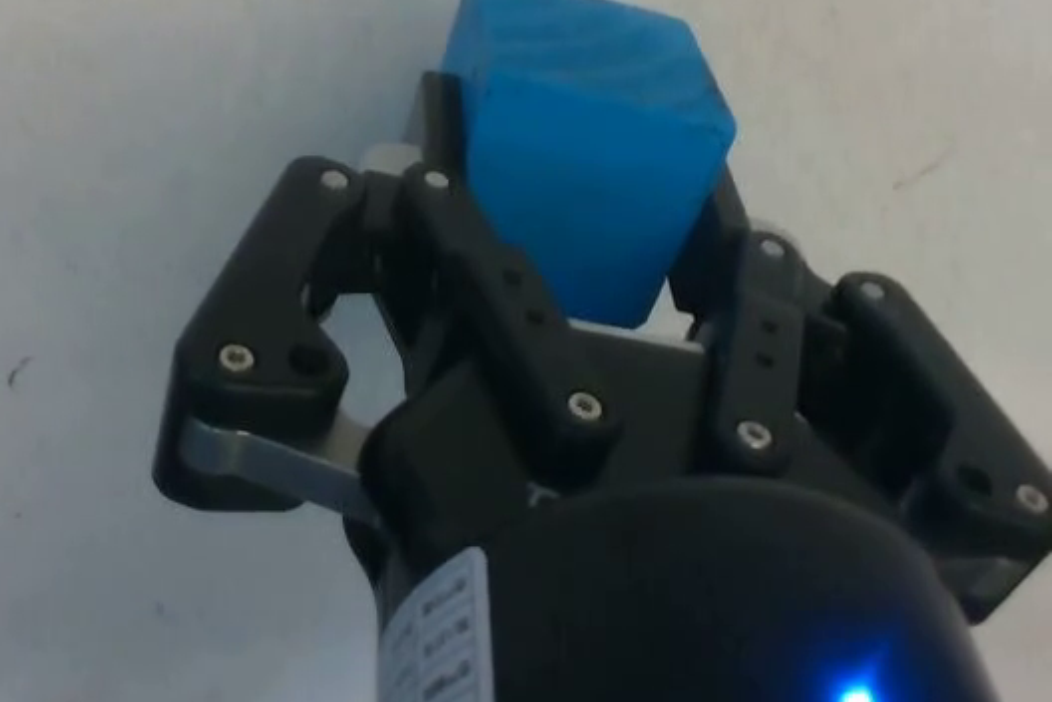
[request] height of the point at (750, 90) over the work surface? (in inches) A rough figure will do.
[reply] 0 inches
